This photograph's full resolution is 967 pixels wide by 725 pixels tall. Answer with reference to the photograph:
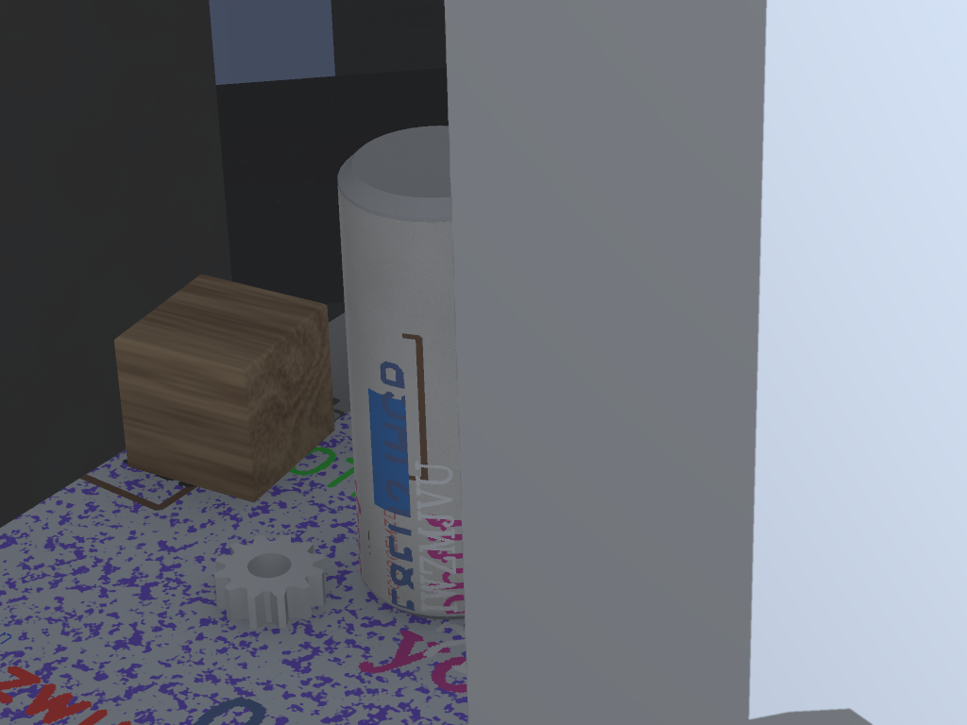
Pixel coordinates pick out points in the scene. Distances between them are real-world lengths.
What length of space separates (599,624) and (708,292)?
0.302 ft

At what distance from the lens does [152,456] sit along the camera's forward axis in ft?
2.577

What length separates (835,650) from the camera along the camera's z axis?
0.530 meters

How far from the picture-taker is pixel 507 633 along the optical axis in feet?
1.873

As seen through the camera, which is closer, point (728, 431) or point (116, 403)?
point (728, 431)

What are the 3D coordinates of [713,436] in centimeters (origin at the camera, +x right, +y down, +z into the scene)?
(4.7, 1.5, 51.9)

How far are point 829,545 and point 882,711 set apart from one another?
0.041 meters

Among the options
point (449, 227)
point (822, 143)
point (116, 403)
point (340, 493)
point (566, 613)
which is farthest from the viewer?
point (116, 403)

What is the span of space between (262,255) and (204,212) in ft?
1.647

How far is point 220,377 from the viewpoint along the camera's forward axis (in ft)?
2.479

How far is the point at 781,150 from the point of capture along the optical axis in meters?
0.480

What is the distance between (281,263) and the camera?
6.086 ft

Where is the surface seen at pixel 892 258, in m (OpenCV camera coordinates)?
(0.078, -0.020, 0.480)

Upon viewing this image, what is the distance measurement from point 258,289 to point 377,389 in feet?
0.403

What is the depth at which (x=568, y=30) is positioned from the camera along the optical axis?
49.0 centimetres

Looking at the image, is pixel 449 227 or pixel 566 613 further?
pixel 449 227

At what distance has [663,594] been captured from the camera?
54.4 cm
